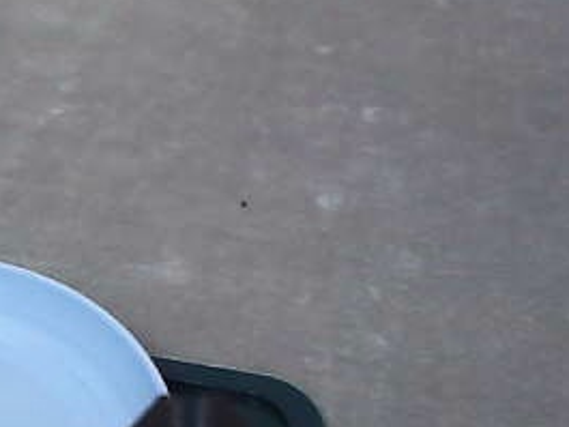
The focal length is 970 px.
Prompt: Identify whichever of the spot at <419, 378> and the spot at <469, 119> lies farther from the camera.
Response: spot at <469, 119>

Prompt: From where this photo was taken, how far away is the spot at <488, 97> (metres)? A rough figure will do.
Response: 0.55

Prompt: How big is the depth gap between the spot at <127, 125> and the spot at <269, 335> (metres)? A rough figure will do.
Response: 0.11

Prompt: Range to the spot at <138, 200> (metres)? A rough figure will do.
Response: 0.45

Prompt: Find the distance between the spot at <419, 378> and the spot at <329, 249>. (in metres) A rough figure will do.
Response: 0.08

